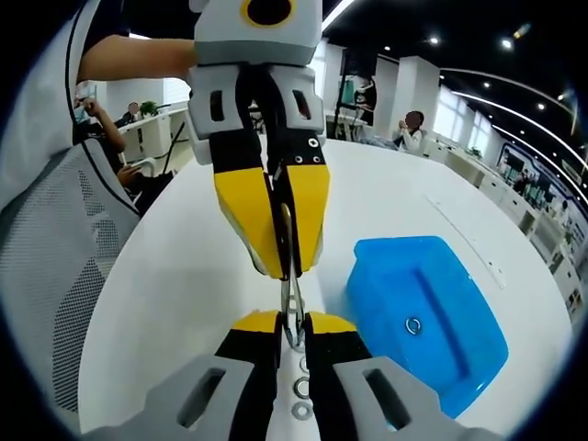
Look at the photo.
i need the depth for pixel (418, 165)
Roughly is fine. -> 0.6 meters
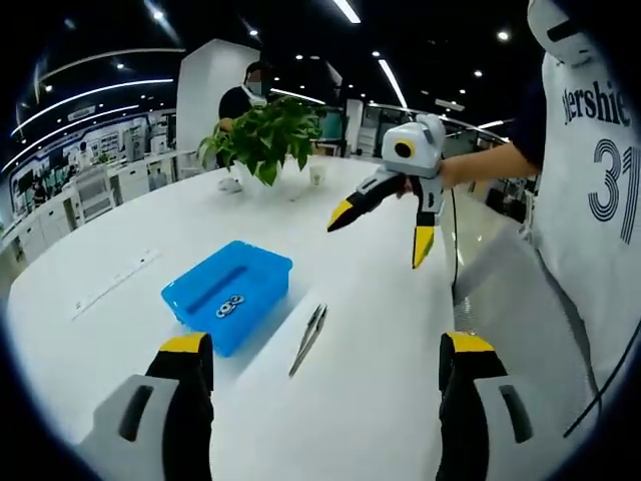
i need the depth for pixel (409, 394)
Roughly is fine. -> 0.2 meters
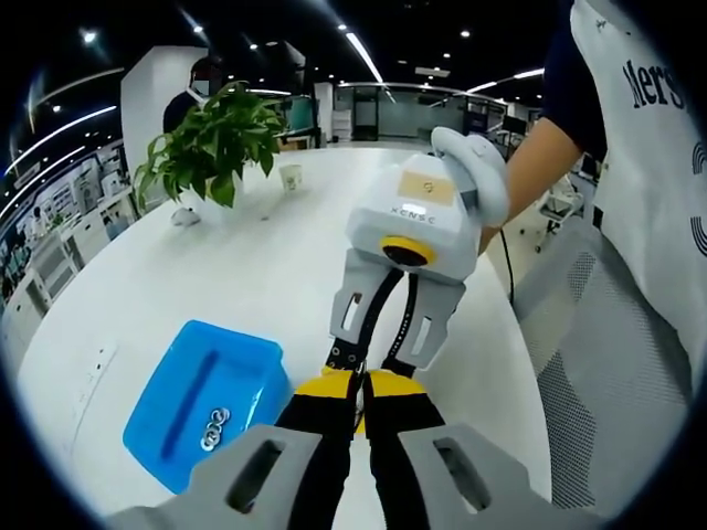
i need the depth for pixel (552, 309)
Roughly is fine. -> 0.2 meters
